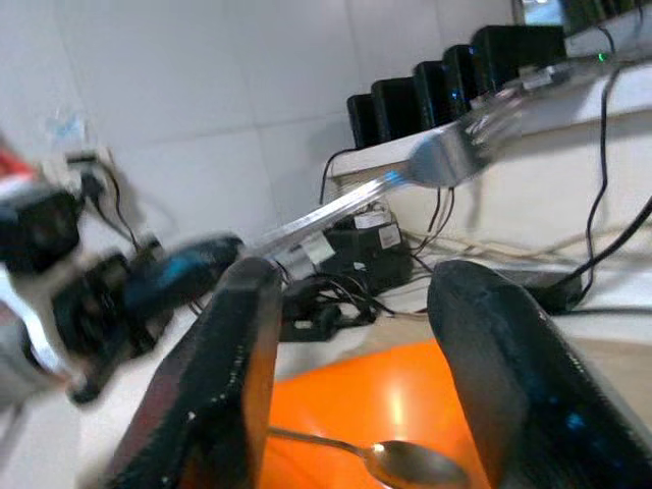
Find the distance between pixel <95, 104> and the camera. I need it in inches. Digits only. 30.2
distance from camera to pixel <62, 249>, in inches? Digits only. 9.5
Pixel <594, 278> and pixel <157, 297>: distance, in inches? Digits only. 18.5
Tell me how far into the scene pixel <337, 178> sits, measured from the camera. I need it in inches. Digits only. 35.2
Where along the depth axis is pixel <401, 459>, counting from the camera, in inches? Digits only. 10.7
